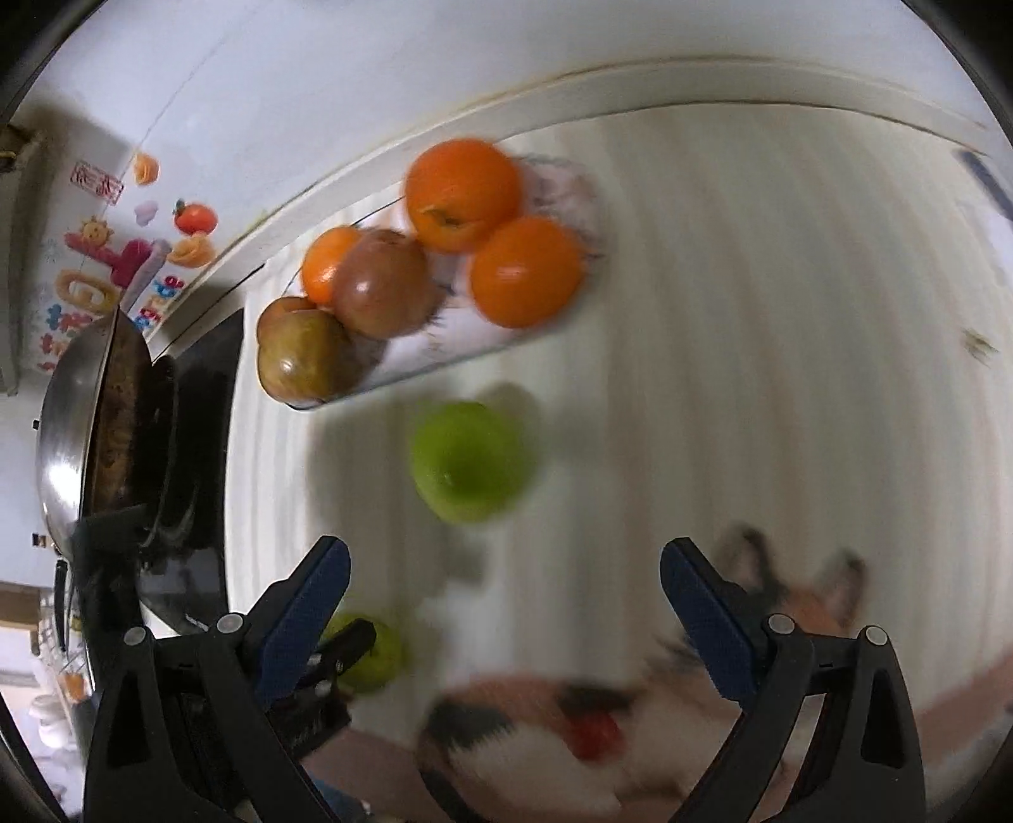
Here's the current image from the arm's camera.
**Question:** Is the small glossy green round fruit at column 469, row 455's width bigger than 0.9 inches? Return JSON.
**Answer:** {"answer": true}

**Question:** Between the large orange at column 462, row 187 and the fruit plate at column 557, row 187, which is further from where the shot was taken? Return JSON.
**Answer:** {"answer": "fruit plate"}

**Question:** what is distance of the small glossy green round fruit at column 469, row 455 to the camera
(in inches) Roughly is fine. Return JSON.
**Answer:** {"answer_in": 7}

